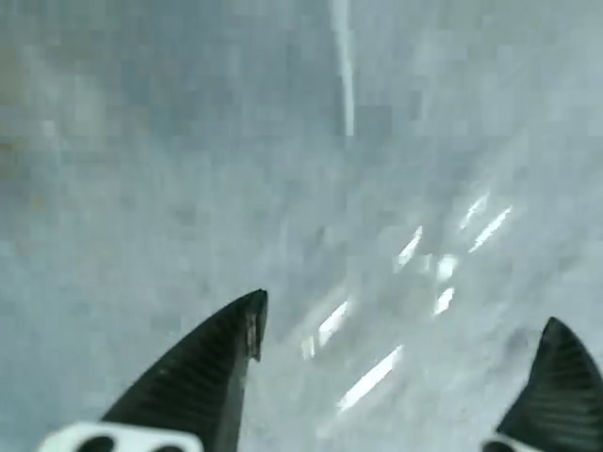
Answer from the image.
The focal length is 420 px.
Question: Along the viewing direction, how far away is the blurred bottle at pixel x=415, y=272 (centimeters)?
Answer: Approx. 18.4 centimeters.

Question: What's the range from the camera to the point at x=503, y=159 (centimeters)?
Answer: Approx. 16.1 centimeters.

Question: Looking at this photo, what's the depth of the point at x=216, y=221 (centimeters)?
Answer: Approx. 17.6 centimeters.

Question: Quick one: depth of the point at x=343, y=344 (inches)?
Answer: Approx. 7.9 inches.

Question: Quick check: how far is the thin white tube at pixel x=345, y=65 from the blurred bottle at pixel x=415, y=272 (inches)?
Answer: Approx. 3.6 inches.

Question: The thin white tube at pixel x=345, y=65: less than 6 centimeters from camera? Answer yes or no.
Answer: No.

